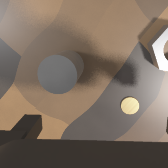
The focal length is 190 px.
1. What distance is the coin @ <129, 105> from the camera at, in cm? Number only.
18.7
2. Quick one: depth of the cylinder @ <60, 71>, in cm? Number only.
14.3
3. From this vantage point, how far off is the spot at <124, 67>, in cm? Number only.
18.0
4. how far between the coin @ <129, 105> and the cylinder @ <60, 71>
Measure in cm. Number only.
8.4
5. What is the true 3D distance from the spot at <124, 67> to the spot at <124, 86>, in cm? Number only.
1.8
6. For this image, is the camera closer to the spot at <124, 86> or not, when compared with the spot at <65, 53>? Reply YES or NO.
NO
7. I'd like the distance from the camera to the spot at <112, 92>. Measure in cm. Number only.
18.8
